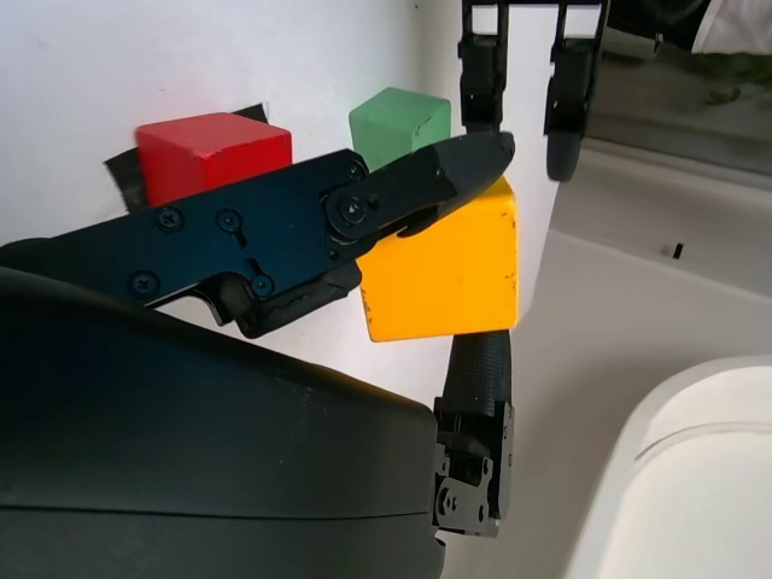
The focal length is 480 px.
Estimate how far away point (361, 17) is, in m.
0.282
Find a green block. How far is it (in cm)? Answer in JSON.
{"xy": [401, 121], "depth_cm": 29.4}
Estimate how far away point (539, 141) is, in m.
0.688
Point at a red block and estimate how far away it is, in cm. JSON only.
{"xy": [191, 156], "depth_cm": 17.4}
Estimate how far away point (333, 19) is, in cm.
26.4
